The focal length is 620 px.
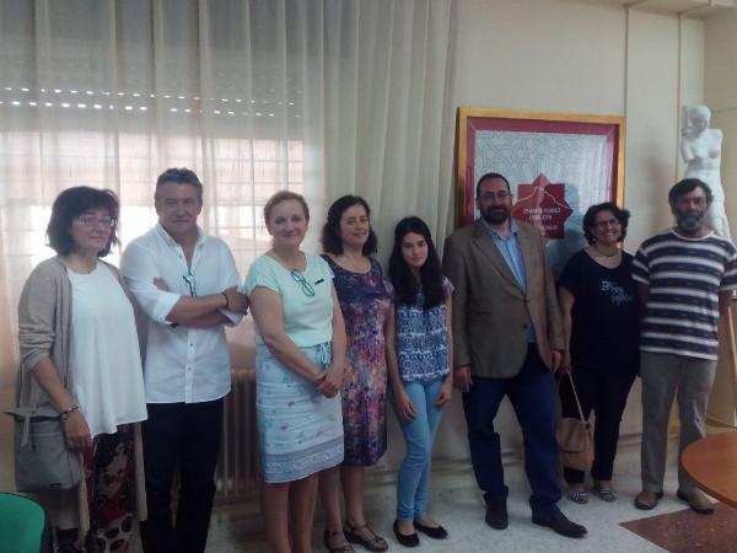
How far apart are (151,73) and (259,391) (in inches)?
51.3

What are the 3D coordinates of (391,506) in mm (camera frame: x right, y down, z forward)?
(106, 1072, 2908)

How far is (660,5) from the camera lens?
3.29 m

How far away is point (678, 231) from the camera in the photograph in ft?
9.50

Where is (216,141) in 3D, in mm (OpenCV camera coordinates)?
(-610, -541, 2512)

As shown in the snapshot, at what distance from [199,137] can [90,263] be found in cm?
80

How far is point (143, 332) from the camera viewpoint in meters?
2.09

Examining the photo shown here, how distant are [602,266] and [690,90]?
1.31 m

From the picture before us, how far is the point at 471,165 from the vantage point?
3.01 meters

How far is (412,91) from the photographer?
280 cm

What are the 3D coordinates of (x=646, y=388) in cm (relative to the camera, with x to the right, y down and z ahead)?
(131, 53, 294)

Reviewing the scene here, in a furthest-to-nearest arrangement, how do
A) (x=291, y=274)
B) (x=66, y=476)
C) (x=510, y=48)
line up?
(x=510, y=48) → (x=291, y=274) → (x=66, y=476)

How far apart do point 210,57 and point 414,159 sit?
0.96 meters

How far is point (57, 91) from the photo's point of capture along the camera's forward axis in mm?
2295

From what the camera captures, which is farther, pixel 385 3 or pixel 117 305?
pixel 385 3

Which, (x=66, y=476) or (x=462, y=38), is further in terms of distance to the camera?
(x=462, y=38)

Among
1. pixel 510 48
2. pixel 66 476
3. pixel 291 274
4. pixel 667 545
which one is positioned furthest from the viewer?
pixel 510 48

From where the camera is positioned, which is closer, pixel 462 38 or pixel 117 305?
pixel 117 305

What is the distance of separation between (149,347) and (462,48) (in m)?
1.95

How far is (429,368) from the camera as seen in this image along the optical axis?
255cm

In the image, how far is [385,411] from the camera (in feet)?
8.25

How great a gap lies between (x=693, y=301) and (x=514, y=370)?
0.90 metres

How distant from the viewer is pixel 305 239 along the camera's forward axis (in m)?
2.68
